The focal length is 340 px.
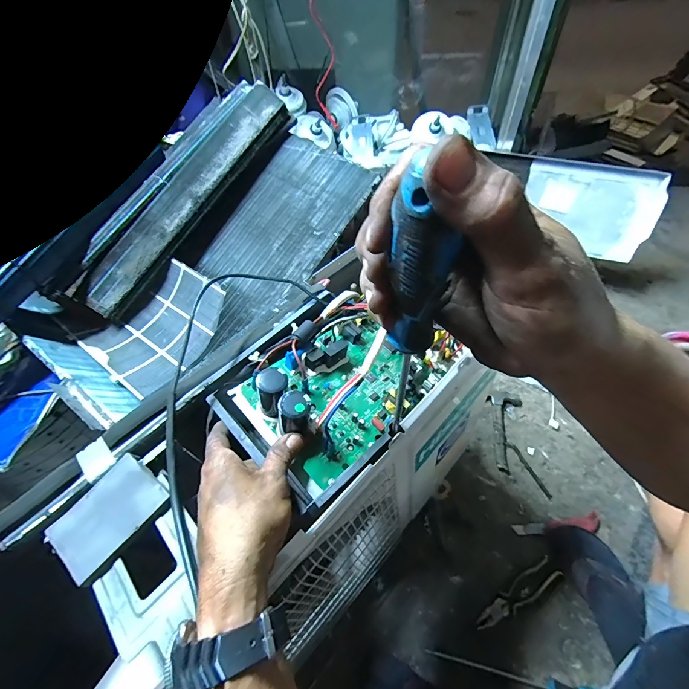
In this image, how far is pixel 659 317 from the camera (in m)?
1.13

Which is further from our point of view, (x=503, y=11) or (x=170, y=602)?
(x=503, y=11)

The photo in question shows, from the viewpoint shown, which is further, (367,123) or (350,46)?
(350,46)

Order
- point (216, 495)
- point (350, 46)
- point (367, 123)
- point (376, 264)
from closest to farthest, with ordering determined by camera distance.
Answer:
point (376, 264), point (216, 495), point (367, 123), point (350, 46)

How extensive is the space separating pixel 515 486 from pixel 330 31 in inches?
69.45

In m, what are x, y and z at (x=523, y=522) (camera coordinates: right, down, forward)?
(0.390, 0.388, 0.736)

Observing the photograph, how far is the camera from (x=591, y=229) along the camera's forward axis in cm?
106.8

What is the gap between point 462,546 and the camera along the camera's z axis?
71.5cm

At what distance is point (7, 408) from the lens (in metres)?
0.51

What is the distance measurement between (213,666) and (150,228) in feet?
2.19

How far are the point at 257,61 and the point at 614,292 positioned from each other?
1366mm

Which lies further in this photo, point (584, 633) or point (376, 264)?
point (584, 633)

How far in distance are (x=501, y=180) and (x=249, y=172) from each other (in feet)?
2.42

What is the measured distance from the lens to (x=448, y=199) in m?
0.12

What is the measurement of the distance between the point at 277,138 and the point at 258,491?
735 mm

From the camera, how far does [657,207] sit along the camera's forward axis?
0.98 metres

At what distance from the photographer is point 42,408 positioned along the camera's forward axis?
1.721 feet

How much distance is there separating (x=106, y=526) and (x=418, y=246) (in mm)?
345

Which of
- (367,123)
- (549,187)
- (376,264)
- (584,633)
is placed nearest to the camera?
(376,264)

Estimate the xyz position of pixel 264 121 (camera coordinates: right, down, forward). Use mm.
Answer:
(-165, -461, 697)

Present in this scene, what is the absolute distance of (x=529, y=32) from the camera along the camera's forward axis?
84.1 centimetres

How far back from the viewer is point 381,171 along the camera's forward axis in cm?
116.7

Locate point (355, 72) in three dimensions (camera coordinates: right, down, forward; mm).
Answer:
(49, -1204, 1493)
